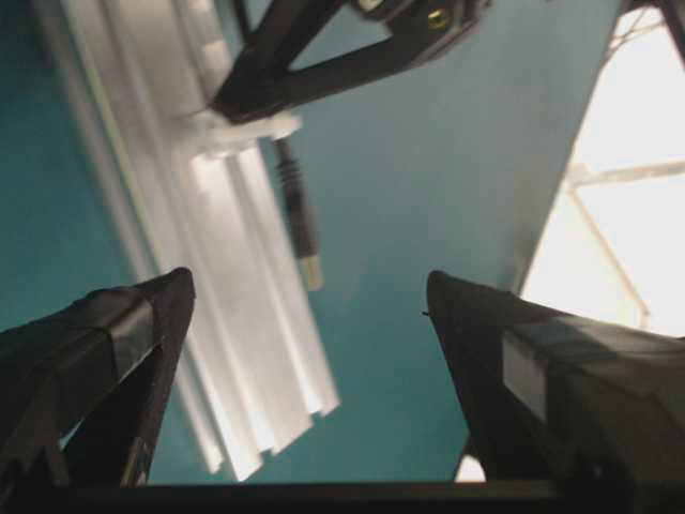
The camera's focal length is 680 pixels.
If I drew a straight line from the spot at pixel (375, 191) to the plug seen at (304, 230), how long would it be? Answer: Approximately 13.1 cm
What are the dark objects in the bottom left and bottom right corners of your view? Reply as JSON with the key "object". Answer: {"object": "gripper fingers"}
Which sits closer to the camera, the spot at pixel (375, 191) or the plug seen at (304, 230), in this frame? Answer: The plug seen at (304, 230)
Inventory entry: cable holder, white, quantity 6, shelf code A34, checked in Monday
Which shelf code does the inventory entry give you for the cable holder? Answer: Shelf code A34
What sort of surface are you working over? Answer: A flat teal surface
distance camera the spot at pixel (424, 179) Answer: Approximately 40.7 cm
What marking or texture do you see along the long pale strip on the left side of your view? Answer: It has straight parallel ridges and grooves running along its length.
